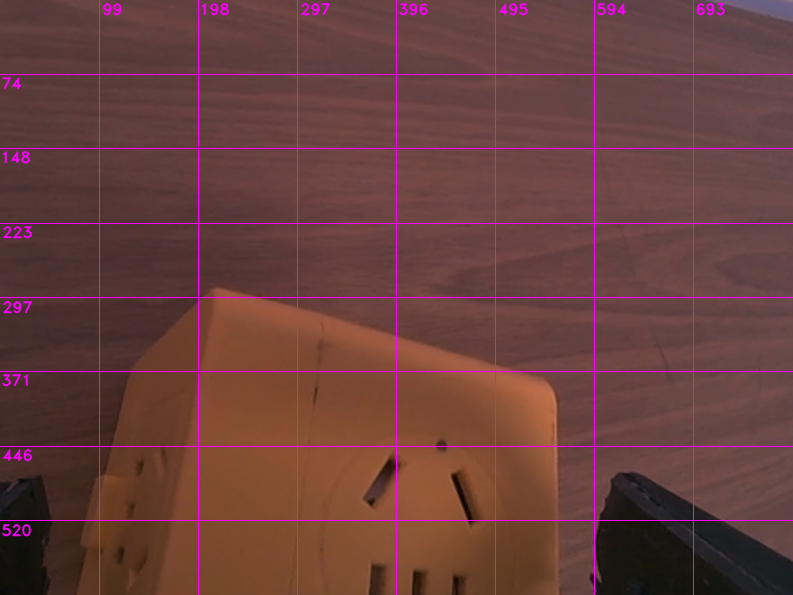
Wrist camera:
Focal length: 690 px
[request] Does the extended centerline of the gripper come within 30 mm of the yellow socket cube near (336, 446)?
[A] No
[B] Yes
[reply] B
